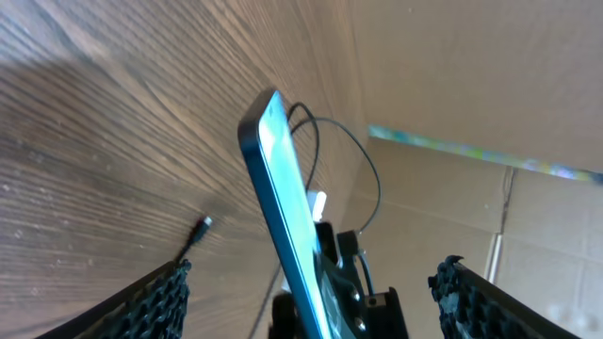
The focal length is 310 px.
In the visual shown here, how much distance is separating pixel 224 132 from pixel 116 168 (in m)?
0.123

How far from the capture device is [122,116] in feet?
0.696

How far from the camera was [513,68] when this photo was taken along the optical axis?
58.9cm

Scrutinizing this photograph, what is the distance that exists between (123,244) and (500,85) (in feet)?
2.396

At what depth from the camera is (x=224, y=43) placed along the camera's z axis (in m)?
0.289

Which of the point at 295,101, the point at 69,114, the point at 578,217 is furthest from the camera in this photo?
the point at 578,217

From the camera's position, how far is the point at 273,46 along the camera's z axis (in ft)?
1.207

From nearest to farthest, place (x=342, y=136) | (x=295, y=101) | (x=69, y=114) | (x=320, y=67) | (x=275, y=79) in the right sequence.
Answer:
(x=69, y=114) < (x=275, y=79) < (x=295, y=101) < (x=320, y=67) < (x=342, y=136)

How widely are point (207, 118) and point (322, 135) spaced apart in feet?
1.132

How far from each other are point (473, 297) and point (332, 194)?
2.366ft

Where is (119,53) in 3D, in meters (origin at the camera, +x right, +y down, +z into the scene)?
(-0.121, -0.077, 0.200)

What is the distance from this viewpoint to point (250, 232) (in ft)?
1.404

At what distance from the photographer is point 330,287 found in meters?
0.165

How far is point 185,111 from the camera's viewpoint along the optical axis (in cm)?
26.5

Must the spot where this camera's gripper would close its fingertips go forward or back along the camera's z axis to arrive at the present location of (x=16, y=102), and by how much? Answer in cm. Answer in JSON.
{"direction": "forward", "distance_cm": 6.2}

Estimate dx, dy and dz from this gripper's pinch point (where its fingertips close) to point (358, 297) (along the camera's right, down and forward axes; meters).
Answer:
(0.039, 0.053, 0.113)

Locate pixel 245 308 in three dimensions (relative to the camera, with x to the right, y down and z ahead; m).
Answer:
(-0.088, 0.215, 0.473)

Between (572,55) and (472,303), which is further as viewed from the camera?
(572,55)

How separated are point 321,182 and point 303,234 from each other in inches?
21.20

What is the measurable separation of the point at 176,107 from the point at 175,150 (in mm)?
37

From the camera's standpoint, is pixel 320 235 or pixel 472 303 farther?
pixel 320 235

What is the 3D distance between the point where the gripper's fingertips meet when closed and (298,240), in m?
0.038

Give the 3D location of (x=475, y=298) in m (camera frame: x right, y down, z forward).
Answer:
(0.044, 0.033, 0.077)

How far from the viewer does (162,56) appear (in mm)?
231

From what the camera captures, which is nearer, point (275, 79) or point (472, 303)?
point (472, 303)

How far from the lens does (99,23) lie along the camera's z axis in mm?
184

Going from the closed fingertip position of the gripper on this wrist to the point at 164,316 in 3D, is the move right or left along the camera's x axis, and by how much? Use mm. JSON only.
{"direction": "left", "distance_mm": 33}
